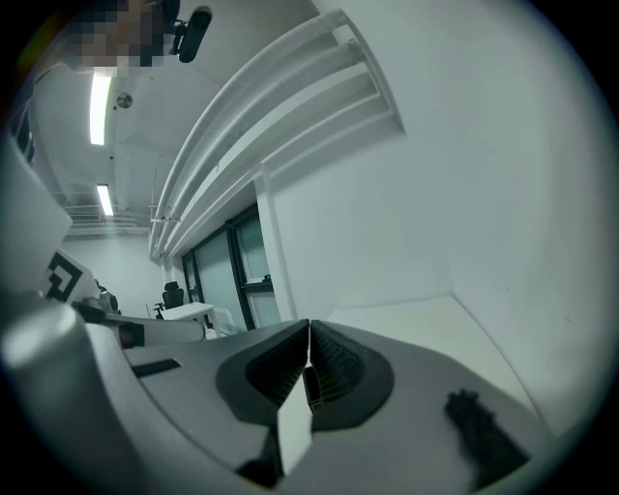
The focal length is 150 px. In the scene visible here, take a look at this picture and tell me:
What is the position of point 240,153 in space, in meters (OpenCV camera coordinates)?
(-0.603, -0.785, 1.007)

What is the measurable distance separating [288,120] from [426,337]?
1.378m

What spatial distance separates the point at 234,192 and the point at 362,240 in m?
1.192

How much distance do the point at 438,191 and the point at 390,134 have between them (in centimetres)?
39.5

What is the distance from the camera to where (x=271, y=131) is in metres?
0.891

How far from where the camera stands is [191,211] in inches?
62.80

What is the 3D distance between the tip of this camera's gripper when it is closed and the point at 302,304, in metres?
0.894

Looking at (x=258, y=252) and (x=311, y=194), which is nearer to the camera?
(x=311, y=194)

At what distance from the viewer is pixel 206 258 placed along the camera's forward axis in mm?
2283

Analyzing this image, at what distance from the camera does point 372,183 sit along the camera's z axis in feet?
2.243

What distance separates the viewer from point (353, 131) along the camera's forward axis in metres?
0.708

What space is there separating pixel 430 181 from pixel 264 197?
103.0cm

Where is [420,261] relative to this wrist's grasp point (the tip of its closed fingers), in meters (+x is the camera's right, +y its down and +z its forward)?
(0.508, 0.010, 0.487)

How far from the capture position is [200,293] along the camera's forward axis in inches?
97.77

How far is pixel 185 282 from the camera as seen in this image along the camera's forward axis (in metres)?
2.927

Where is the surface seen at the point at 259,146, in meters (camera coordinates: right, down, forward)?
(-0.433, -0.822, 1.000)

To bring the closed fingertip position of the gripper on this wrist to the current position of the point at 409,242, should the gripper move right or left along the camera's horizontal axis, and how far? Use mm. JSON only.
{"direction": "right", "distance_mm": 461}

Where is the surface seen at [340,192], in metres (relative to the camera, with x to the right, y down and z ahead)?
(0.153, -0.306, 0.772)

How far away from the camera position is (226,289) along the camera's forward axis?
1.968 metres

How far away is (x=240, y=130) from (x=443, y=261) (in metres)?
1.420

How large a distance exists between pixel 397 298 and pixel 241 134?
1419 mm

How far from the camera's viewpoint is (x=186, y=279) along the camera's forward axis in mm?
2920

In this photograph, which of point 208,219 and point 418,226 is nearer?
point 418,226

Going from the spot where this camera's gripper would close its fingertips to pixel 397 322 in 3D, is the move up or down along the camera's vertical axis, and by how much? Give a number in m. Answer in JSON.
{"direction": "down", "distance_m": 0.239}

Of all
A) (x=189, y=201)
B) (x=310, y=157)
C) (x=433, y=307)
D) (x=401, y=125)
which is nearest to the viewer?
(x=433, y=307)

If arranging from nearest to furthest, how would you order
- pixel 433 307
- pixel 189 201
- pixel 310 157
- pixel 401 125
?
pixel 433 307 → pixel 401 125 → pixel 310 157 → pixel 189 201

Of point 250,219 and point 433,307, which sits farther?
point 250,219
